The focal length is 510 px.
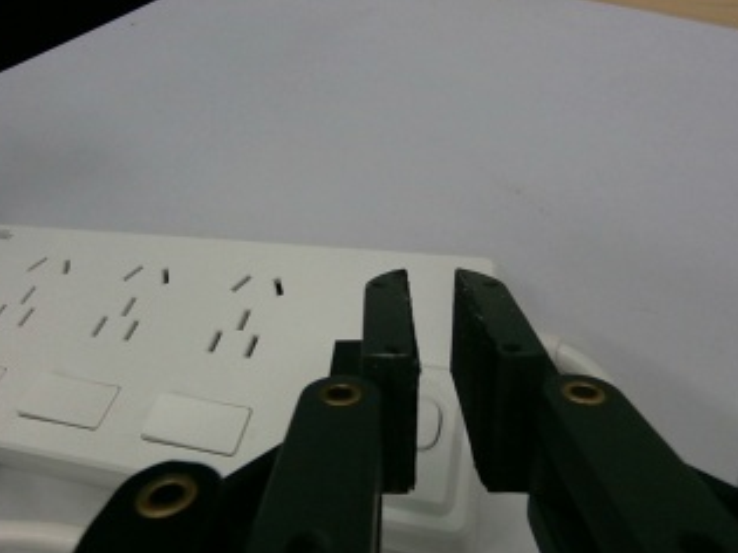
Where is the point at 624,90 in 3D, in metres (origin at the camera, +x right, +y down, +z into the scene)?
(0.127, -0.093, 0.248)

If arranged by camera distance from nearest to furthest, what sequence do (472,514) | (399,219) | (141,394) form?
(472,514) < (141,394) < (399,219)

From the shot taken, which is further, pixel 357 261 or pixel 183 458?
pixel 357 261

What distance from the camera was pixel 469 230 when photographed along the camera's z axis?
7.97 inches

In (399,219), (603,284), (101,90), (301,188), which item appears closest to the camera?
(603,284)

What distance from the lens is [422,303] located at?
0.15 m

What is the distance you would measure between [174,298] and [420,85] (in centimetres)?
18.2

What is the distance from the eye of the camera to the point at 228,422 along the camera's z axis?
0.14 metres

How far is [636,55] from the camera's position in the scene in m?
0.27

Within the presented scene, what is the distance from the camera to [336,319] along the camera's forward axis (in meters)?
0.15

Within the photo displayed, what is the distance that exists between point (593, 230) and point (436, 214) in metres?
0.06

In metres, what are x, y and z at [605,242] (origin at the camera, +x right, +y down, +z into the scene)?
(0.089, -0.013, 0.188)

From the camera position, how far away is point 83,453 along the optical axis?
0.14 metres

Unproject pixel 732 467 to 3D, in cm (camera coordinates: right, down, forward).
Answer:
(9.7, 5.1, 13.2)

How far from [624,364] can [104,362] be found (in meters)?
0.16

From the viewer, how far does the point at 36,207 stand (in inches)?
10.25

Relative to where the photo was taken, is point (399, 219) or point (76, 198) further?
point (76, 198)

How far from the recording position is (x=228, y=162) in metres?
0.26

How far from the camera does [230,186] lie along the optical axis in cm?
24.6

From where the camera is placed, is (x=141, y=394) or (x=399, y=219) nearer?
(x=141, y=394)

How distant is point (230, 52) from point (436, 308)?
27.4cm

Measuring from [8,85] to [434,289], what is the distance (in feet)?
1.21

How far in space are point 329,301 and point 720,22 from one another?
31.6 centimetres
